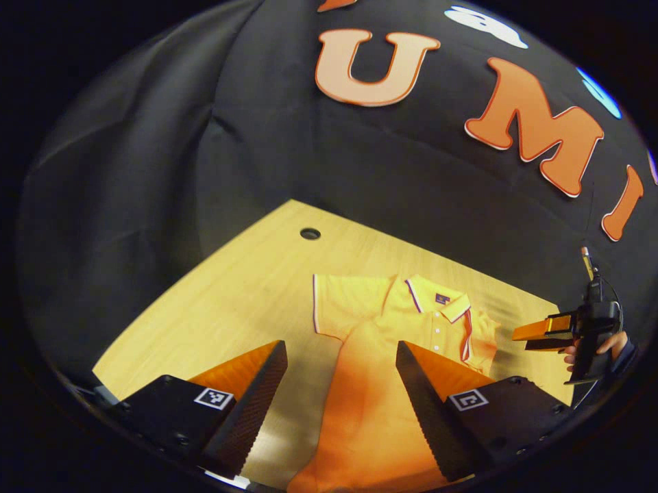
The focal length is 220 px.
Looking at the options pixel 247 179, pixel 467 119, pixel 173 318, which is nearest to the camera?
pixel 173 318

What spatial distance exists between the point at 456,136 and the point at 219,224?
0.791 m

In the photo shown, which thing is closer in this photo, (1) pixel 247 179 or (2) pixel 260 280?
(2) pixel 260 280

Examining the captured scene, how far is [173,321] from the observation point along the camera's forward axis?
28.6cm

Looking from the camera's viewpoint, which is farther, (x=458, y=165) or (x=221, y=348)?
(x=458, y=165)

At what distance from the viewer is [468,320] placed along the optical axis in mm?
388

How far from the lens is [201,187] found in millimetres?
598

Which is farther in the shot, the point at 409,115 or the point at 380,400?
the point at 409,115

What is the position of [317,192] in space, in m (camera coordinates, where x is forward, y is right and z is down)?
(0.677, -0.039, -0.194)

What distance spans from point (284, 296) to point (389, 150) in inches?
18.40

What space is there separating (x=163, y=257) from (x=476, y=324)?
891 millimetres

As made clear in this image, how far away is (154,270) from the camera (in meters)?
0.532

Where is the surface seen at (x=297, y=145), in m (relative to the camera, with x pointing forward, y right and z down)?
(0.593, -0.098, -0.345)

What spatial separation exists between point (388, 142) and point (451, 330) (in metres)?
0.526

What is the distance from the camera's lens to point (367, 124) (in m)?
0.477

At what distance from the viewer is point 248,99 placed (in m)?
0.478

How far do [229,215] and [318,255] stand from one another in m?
0.418

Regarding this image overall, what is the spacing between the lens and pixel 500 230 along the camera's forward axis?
0.482 meters

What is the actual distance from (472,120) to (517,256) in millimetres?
478

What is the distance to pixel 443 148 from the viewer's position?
43.3 cm

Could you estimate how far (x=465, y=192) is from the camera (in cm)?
47.8

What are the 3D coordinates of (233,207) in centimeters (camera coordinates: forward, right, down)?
(71.8, -34.1, -15.7)

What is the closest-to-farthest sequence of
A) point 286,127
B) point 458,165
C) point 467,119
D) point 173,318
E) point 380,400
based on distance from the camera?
1. point 380,400
2. point 173,318
3. point 467,119
4. point 458,165
5. point 286,127
